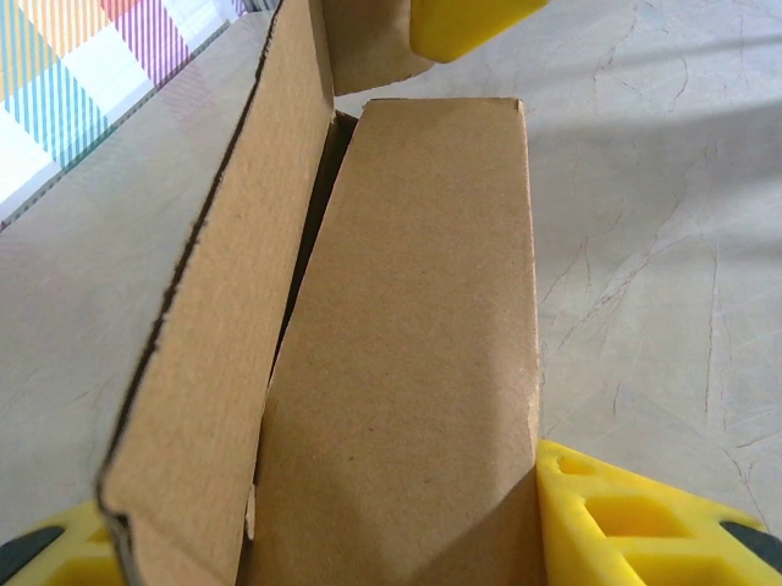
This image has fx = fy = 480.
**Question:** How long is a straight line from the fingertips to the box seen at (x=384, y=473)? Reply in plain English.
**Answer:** It measures 0.7 in.

